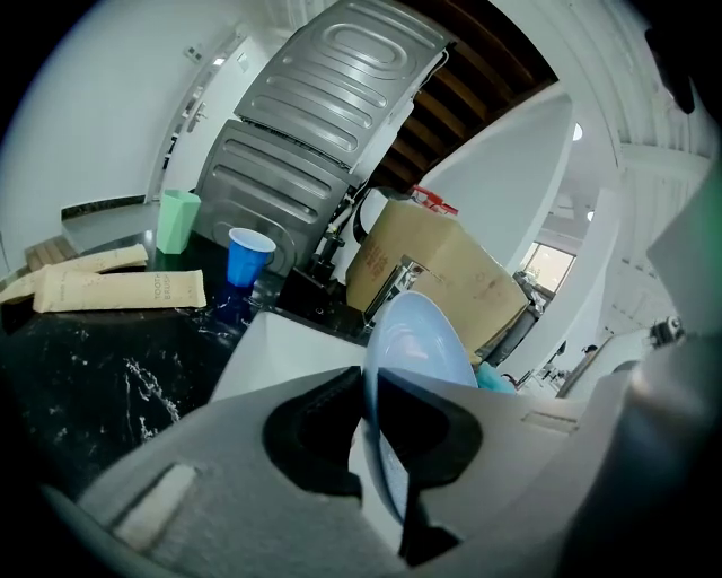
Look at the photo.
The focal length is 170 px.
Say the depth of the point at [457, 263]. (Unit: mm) 379 mm
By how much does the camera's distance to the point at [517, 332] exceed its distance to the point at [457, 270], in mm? 905 mm
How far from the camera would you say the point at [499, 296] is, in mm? 451 mm
